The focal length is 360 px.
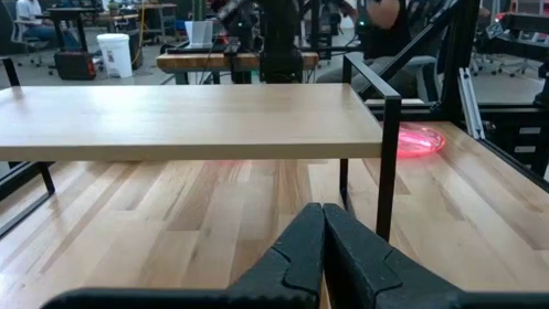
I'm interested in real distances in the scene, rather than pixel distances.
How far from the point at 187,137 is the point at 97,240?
0.22 metres

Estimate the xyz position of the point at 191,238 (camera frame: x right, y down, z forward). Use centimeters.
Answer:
(-9.0, 9.2, 39.4)

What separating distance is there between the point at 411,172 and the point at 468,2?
1.215ft

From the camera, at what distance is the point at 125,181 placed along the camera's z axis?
1.730ft

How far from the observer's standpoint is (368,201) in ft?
1.48

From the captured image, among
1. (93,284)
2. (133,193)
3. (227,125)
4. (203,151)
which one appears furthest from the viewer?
(133,193)

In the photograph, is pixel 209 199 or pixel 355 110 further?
pixel 209 199

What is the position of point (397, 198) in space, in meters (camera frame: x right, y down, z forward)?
(0.160, 0.057, 0.456)

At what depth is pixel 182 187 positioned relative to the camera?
504 millimetres

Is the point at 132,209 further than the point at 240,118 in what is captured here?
Yes

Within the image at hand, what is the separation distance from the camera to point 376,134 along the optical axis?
25.8cm

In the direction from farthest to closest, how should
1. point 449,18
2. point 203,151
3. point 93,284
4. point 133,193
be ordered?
point 449,18 > point 133,193 > point 93,284 > point 203,151

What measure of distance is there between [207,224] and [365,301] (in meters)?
0.37

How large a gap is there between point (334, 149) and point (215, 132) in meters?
0.09

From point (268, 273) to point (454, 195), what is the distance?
0.46 meters

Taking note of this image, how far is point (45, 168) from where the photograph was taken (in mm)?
518

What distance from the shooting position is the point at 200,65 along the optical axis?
171.9cm

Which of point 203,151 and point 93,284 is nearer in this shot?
point 203,151

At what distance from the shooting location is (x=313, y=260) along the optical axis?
6.8 cm

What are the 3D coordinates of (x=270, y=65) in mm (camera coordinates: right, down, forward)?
(-8, -171, 692)

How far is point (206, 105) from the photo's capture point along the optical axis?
341 mm

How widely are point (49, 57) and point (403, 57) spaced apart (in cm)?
526.4

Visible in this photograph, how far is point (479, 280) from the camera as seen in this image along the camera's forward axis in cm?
31.4
